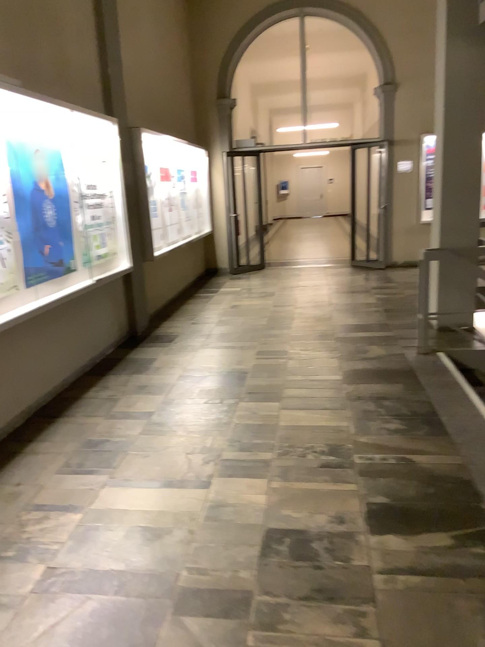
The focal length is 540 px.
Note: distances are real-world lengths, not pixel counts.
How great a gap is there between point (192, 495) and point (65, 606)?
826 millimetres

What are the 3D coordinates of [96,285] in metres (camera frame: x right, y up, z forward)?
(-1.33, 0.28, 4.91)

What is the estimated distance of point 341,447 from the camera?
10.2ft

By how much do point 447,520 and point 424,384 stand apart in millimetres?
1733

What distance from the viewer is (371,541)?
230cm

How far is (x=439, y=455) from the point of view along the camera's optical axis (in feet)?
9.81

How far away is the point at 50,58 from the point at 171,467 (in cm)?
340

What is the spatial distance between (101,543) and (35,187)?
8.71 ft

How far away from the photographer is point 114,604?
79.1 inches

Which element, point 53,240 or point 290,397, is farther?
point 53,240

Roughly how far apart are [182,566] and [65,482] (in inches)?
39.0

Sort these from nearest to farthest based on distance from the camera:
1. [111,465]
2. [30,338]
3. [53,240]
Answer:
[111,465] < [30,338] < [53,240]

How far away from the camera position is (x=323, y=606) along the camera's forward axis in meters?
1.95

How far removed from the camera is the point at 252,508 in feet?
8.44

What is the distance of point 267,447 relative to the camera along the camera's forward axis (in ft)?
10.4

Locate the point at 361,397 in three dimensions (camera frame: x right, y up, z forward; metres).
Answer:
(0.86, -0.58, 3.85)

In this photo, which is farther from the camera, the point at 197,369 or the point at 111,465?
the point at 197,369

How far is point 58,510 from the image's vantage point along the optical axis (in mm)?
2629

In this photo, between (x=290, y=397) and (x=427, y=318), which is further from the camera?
(x=427, y=318)

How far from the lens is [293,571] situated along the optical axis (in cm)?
214

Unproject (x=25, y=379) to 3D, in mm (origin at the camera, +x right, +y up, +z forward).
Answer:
(-1536, -446, 3814)

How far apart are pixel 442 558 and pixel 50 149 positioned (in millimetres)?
3771

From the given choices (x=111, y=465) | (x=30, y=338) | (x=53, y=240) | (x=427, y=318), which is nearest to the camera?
(x=111, y=465)
